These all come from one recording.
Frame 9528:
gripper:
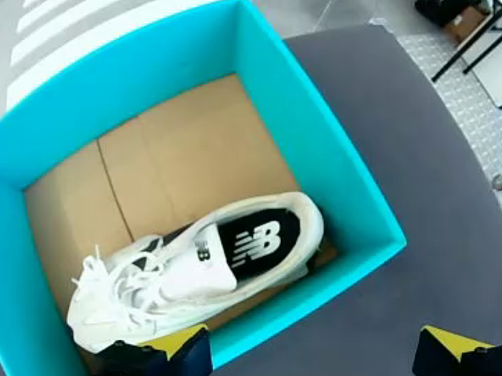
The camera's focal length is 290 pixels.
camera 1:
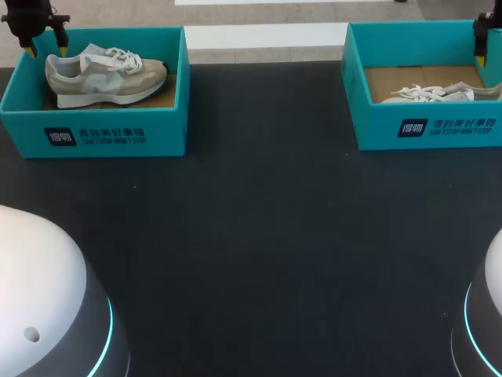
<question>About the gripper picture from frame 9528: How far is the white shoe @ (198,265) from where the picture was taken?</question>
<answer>The camera is 22.2 centimeters from the white shoe @ (198,265).</answer>
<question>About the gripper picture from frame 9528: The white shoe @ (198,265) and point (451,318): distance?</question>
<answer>Around 35.3 centimeters.</answer>
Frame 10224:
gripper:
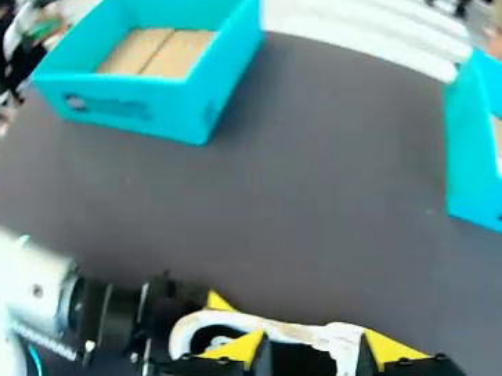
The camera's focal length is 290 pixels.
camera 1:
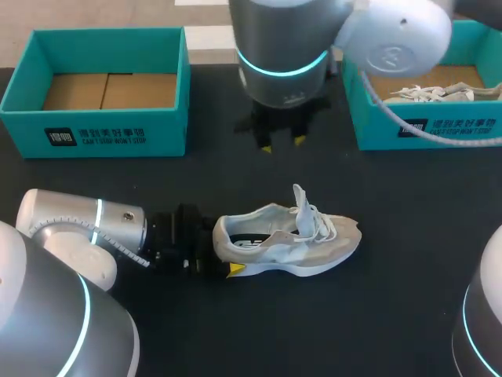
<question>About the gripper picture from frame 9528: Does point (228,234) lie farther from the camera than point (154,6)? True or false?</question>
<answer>False</answer>
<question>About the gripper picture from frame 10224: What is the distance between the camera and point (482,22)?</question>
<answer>The depth is 203.7 centimeters.</answer>
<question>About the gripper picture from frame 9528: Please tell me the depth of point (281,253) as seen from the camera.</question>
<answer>It's about 27.9 centimeters away.</answer>
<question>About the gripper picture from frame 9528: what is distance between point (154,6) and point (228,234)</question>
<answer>Estimated: 178.6 centimeters.</answer>
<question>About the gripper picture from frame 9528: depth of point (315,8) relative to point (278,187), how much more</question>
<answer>It's 116.3 centimeters farther away.</answer>
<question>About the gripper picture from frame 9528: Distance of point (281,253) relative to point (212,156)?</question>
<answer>Looks like 15.0 centimeters.</answer>
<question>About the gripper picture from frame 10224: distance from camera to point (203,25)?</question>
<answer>Looks like 58.1 centimeters.</answer>
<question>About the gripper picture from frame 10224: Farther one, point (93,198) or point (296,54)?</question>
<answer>Point (296,54) sits farther back.</answer>
